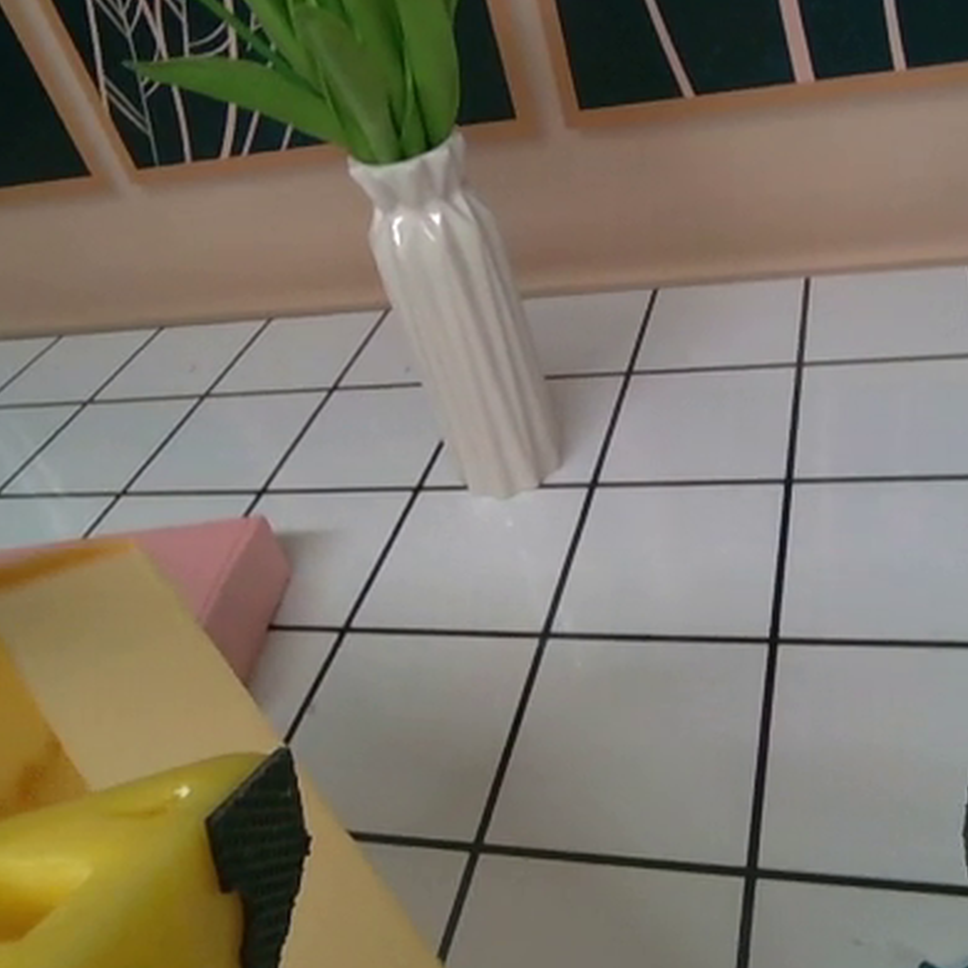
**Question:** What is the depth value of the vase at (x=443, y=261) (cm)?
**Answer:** Around 42.9cm.

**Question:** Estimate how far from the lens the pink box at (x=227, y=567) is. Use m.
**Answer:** Around 0.444m.

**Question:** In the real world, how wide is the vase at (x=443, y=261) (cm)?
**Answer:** Around 5.4cm.

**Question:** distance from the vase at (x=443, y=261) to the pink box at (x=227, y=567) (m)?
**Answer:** Around 0.170m.

